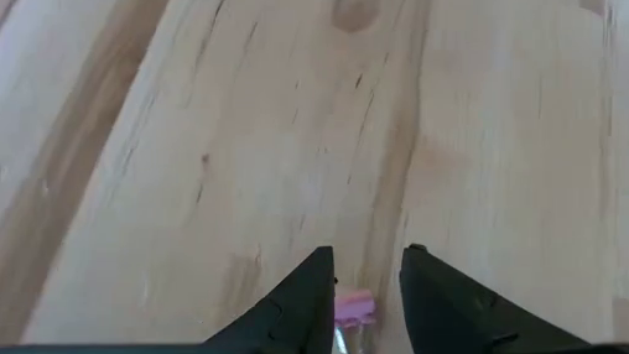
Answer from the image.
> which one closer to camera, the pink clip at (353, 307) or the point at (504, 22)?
the pink clip at (353, 307)
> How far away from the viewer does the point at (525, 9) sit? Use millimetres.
about 169mm
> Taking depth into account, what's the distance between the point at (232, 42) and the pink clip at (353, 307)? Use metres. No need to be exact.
about 0.10m
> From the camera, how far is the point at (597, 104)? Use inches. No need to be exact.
about 6in
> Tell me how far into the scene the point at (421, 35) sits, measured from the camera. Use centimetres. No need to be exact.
about 16cm
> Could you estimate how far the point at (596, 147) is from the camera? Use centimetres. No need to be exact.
about 15cm
